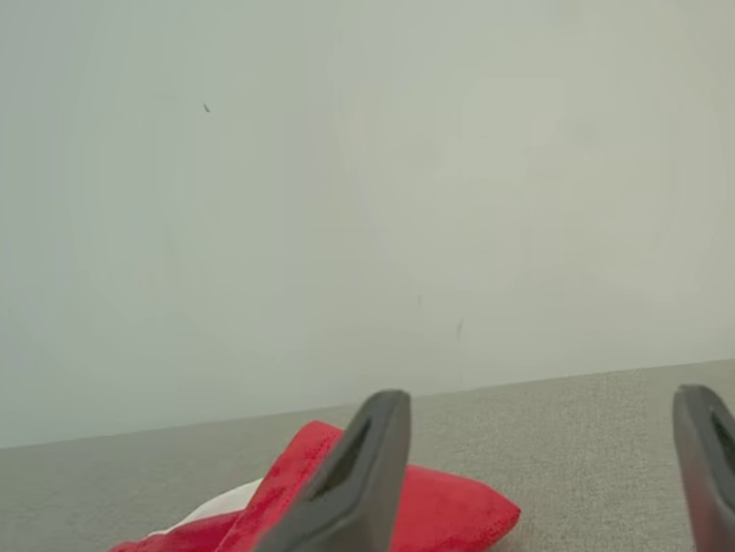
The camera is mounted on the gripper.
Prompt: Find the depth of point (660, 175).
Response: 574 millimetres.

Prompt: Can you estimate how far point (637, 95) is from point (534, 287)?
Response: 195 millimetres.

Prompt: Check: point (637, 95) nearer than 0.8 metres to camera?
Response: Yes.

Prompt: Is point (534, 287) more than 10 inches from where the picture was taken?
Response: Yes.

